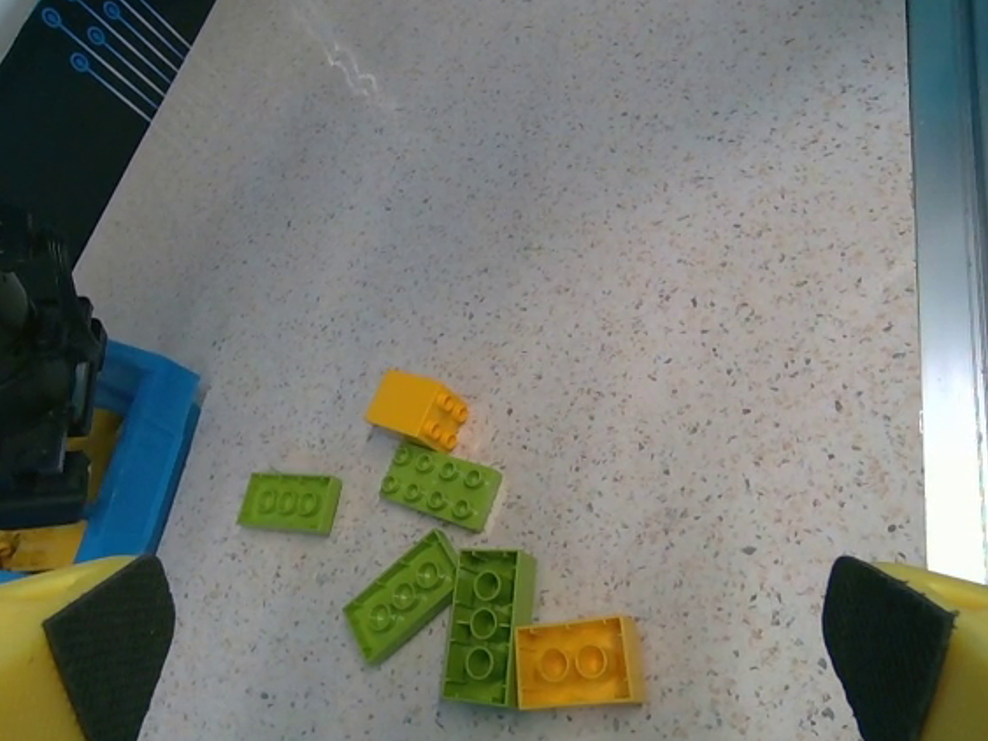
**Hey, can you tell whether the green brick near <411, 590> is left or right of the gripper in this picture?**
left

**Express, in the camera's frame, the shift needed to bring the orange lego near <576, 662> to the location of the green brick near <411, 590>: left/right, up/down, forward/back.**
left: 7.3 centimetres; up: 0.6 centimetres; forward: 6.4 centimetres

